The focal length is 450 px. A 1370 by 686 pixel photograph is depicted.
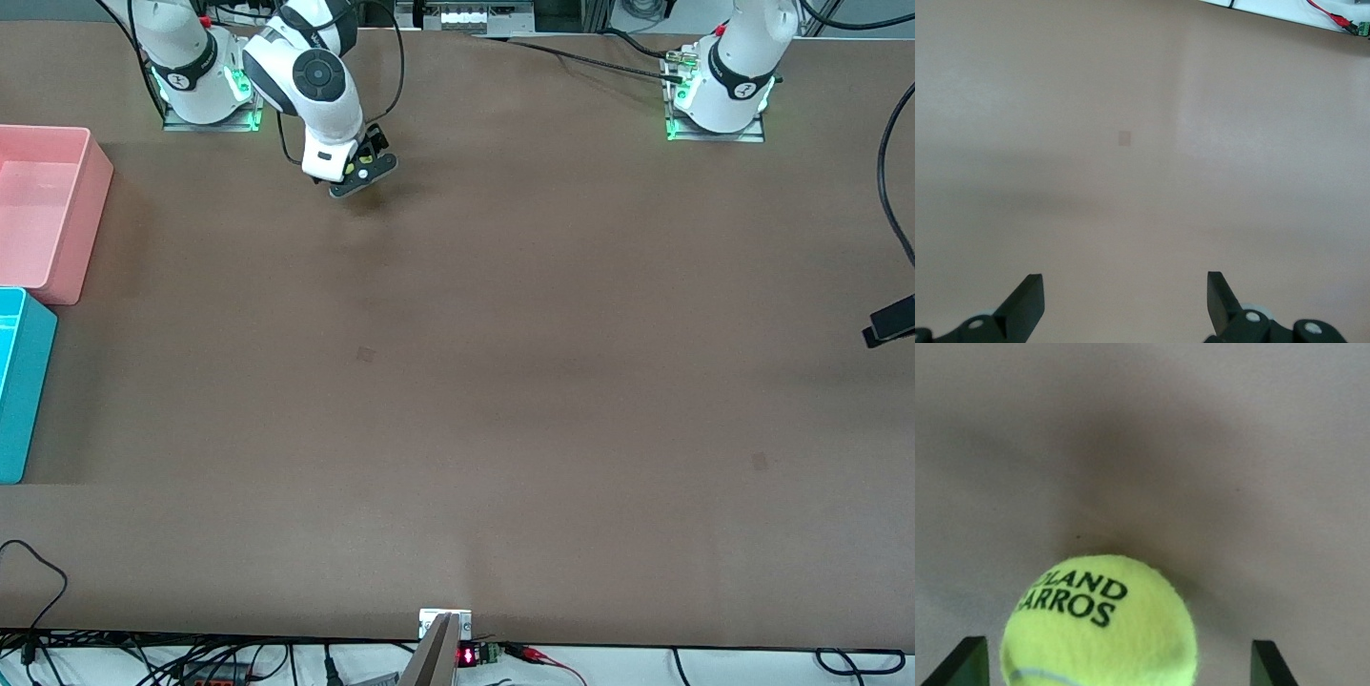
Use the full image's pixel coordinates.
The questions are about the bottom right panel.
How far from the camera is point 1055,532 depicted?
18.1cm

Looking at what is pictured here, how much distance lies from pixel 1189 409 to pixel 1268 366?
0.030 metres

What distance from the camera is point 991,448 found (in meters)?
0.169

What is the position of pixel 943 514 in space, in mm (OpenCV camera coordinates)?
(-80, 0, 182)

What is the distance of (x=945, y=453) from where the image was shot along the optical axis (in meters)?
0.171

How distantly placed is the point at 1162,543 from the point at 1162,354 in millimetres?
72

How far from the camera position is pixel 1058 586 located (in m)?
0.144

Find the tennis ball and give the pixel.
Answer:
(1099,653)

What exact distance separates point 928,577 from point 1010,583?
3.6 centimetres

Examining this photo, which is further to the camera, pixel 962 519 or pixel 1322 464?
pixel 962 519

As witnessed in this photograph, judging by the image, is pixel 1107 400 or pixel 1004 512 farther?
pixel 1004 512

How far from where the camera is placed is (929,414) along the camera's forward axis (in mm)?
165

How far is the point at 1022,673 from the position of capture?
0.138 meters

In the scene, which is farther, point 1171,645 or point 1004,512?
point 1004,512

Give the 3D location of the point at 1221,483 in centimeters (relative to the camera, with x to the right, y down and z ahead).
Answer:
(3.0, -1.2, 16.6)

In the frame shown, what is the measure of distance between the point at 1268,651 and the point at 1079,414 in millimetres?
102

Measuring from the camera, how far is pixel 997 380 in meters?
0.158

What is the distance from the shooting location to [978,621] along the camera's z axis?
203 mm
